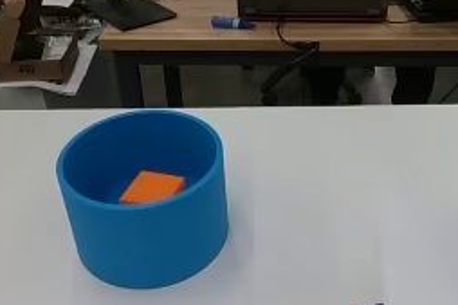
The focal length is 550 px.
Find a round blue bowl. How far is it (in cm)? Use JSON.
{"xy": [154, 246], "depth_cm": 50.7}
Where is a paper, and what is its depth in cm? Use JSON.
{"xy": [69, 89], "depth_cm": 158.8}
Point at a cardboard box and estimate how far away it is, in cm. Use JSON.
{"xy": [18, 60], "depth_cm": 159.2}
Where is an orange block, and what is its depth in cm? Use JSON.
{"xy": [150, 186], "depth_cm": 56.7}
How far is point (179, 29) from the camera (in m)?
1.344
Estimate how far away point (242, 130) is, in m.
0.756
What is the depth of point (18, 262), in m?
0.571
